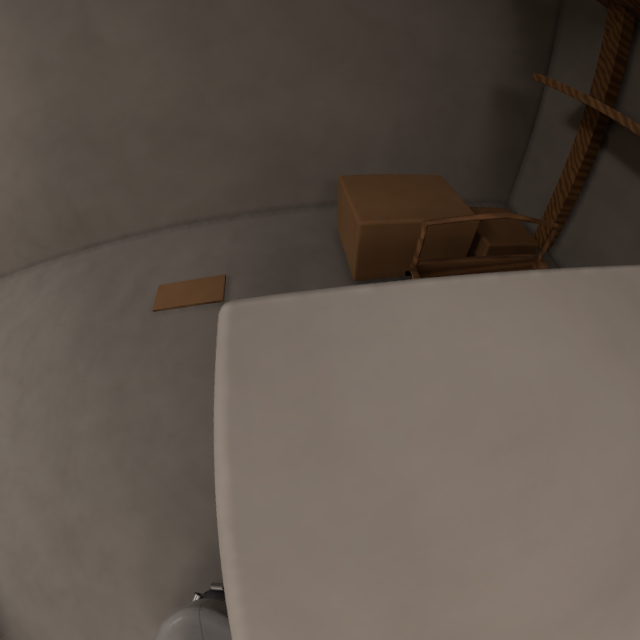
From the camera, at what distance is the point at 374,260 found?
4.084ft

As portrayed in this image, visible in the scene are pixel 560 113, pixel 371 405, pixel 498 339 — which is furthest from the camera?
pixel 560 113

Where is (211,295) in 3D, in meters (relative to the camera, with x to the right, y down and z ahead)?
(-0.480, -0.108, 1.290)

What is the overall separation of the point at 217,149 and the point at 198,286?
0.724 meters

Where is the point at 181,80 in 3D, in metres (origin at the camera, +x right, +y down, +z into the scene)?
(-0.643, -1.112, 1.005)

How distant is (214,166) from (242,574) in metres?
1.690

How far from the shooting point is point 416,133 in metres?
1.398

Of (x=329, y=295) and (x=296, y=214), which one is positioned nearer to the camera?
(x=329, y=295)

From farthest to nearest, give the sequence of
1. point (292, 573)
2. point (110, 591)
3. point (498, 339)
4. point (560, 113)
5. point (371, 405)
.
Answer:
point (560, 113) > point (110, 591) > point (498, 339) > point (371, 405) > point (292, 573)

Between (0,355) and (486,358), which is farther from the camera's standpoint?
(0,355)

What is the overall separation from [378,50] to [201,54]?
81.4 cm

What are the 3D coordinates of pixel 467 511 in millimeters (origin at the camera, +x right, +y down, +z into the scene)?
(83, 108, 134)

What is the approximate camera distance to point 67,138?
1.024m

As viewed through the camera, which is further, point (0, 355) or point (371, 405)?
point (0, 355)

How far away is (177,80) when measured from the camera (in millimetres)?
999

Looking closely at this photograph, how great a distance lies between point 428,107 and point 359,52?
477mm

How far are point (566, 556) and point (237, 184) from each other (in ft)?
5.876

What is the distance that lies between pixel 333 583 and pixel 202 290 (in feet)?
4.391

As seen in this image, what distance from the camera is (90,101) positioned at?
925 mm

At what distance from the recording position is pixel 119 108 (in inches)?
39.98

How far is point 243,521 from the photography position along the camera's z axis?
13.6 centimetres

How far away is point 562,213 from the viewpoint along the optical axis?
1.239m

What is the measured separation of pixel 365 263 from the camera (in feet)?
4.109
